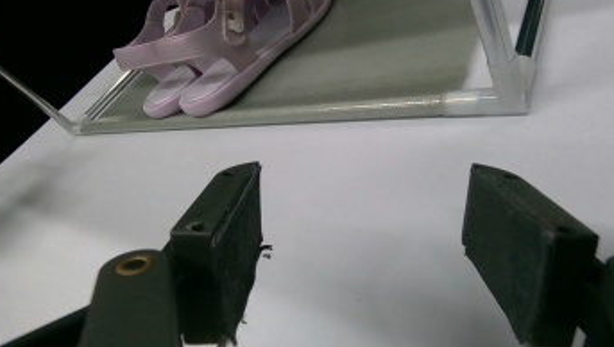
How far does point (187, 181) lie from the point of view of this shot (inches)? 10.5 inches.
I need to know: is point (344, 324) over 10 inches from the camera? No.
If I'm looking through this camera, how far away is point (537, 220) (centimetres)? 6.9 centimetres.
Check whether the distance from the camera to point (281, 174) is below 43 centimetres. Yes.
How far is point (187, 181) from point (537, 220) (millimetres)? 233 millimetres.
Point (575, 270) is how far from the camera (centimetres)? 6.6 centimetres.
